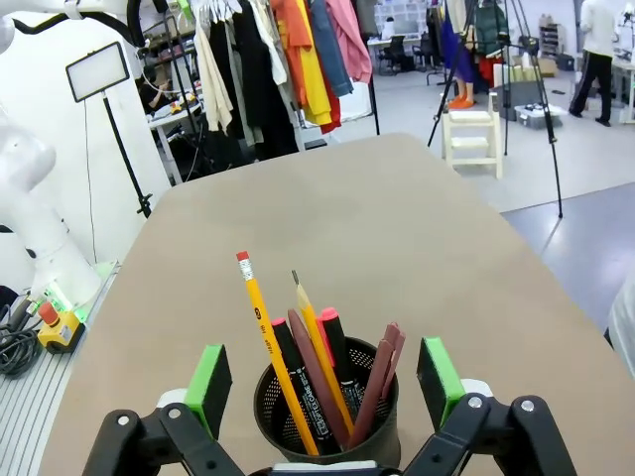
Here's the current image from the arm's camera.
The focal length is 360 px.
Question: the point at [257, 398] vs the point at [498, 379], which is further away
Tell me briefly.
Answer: Probably the point at [498, 379].

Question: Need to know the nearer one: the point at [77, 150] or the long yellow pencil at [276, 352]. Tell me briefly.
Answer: The long yellow pencil at [276, 352] is closer to the camera.

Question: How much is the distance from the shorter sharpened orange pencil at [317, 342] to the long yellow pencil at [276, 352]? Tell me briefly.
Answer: They're about 28 millimeters apart.

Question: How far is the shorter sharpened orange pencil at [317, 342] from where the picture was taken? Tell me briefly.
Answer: Around 218 millimeters.

